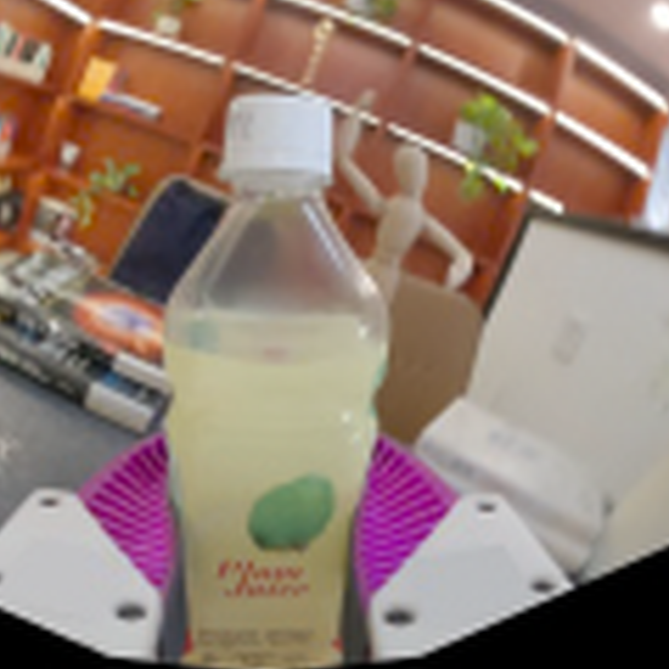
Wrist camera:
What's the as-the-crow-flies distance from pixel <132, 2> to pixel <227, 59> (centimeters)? 71.4
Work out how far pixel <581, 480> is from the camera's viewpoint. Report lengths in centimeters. 50.7
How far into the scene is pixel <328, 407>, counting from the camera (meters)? 0.102
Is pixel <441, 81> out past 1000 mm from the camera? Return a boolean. True
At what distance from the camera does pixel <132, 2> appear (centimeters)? 201.2
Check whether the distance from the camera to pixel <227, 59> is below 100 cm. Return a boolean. False
